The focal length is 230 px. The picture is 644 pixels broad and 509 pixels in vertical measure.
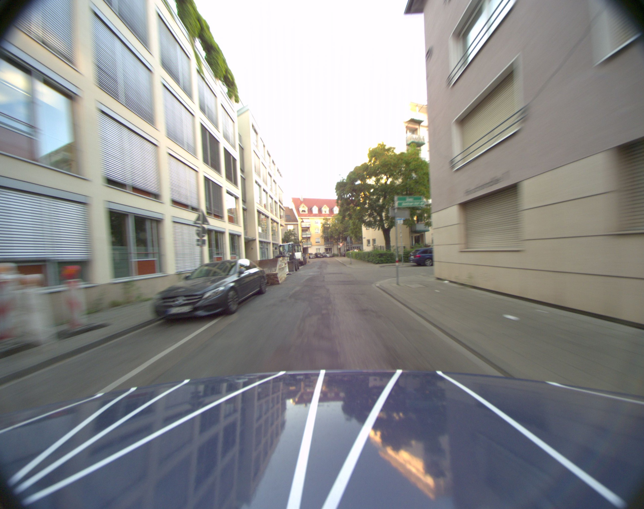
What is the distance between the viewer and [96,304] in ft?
22.0

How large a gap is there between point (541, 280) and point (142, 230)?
13.7 meters

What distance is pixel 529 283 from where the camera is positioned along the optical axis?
5034 millimetres

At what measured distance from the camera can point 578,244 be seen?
4.01m

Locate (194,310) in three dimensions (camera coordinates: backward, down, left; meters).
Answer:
(-4.95, 1.16, 2.82)

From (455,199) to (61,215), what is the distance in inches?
462

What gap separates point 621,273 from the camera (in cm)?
344

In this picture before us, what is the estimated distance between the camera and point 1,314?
12.6 ft

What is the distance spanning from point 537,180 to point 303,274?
1314 cm

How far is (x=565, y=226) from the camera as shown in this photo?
13.8 feet

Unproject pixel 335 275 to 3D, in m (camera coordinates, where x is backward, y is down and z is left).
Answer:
(-13.98, 1.11, -0.74)

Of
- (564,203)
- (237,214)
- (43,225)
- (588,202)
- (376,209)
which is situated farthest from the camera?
(376,209)

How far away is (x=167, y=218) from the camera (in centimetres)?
1019

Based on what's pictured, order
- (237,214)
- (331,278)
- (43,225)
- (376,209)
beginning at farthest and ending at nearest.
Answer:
1. (376,209)
2. (237,214)
3. (331,278)
4. (43,225)

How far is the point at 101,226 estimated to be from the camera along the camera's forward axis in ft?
23.5

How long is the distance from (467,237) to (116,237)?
14114mm

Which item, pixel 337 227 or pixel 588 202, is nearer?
pixel 588 202

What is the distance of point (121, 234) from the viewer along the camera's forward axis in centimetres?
998

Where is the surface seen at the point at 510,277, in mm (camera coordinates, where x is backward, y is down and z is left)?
(-5527, 514, -4577)

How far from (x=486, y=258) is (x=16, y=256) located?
38.4 feet

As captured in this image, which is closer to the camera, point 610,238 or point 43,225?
point 610,238

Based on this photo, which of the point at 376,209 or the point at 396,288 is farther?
the point at 376,209

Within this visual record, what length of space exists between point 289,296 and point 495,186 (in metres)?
7.00
